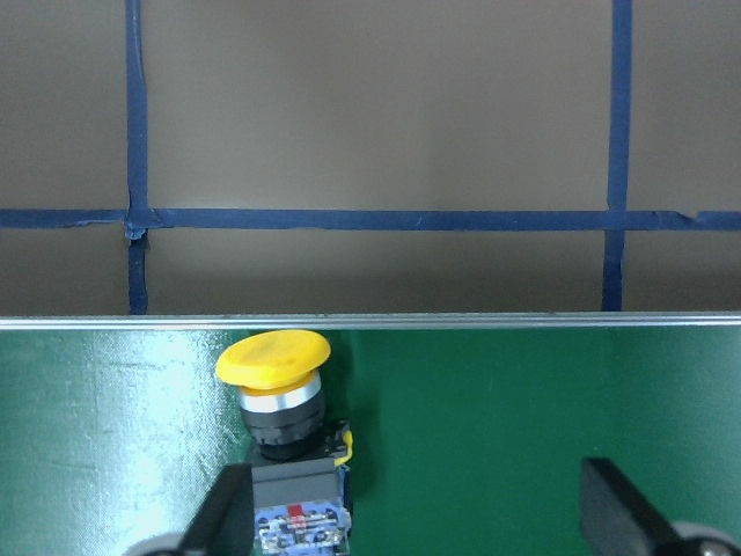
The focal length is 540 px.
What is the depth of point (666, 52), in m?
0.268
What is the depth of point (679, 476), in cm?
21.3
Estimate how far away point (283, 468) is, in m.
0.191
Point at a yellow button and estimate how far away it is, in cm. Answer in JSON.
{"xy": [271, 359], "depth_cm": 19.7}
